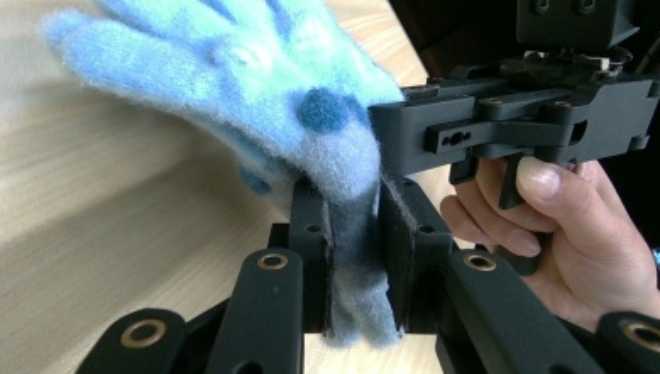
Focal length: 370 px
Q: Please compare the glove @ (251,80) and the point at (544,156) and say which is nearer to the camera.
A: The glove @ (251,80)
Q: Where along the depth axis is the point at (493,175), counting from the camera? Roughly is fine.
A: About 187 mm
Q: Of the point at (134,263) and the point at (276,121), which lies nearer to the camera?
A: The point at (276,121)
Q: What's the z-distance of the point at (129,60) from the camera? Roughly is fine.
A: About 69 mm
